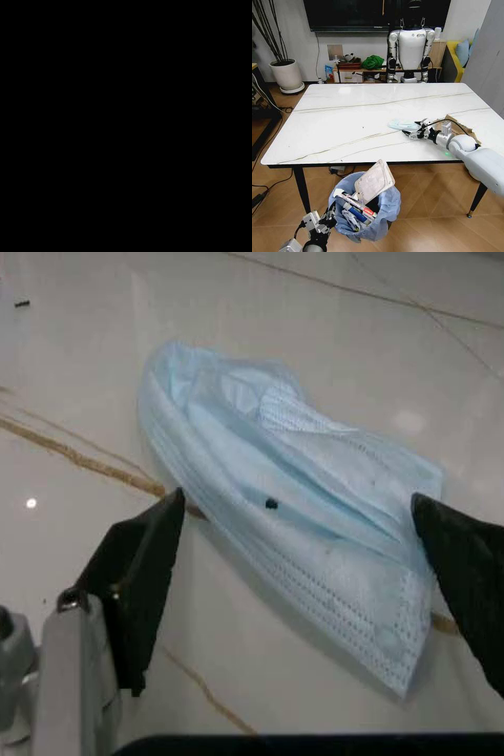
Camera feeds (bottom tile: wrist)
### Going by depth from the camera, is point (171, 379) the nearer one relative to point (223, 321)? Yes or no?
yes

### Camera-to-point (304, 682) range? Report lengths in inches.
3.9

### What distance separates point (200, 409) from the camera? Report lengths in inches.
6.4

### Estimate the real-world distance between point (200, 409) and point (325, 441). Report lengths in inches.
2.4

### the depth at point (311, 485)? Report lengths in inches.
5.7

